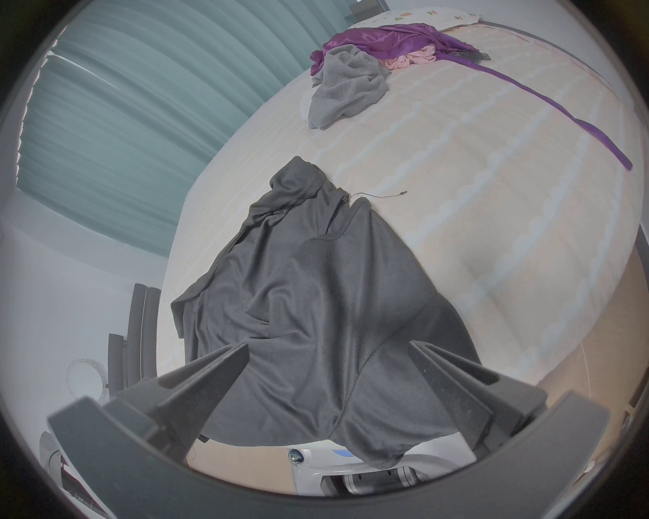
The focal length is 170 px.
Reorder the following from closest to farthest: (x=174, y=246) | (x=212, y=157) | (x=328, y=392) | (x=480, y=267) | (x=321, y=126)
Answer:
(x=480, y=267)
(x=328, y=392)
(x=321, y=126)
(x=174, y=246)
(x=212, y=157)

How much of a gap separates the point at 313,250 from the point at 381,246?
0.262ft

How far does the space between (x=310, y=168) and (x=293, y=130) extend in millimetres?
269

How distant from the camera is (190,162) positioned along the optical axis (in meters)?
1.174

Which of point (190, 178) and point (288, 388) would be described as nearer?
point (288, 388)

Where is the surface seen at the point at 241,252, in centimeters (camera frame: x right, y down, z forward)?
(-14.9, -1.4, 29.9)

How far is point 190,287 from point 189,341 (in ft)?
0.419

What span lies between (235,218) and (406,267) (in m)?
0.388

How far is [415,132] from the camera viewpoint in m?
0.197

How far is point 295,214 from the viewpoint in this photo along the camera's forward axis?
0.267 metres

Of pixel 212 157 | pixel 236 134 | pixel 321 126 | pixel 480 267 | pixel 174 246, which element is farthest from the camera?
pixel 212 157

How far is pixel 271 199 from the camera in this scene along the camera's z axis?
0.257 meters

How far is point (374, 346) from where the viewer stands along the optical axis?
14.7 cm

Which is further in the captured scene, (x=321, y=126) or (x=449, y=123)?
(x=321, y=126)

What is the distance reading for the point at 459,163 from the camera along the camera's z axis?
155mm

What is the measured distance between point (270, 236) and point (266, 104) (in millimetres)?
1032

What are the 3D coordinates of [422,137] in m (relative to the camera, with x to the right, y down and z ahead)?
(0.135, -0.167, 0.189)

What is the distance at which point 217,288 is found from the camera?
0.329m

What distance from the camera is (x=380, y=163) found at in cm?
21.3

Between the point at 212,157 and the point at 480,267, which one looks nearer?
the point at 480,267

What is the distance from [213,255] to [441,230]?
0.469 meters

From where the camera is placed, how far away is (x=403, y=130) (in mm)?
208

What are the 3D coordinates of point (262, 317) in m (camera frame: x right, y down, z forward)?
(-0.081, 0.076, 0.219)
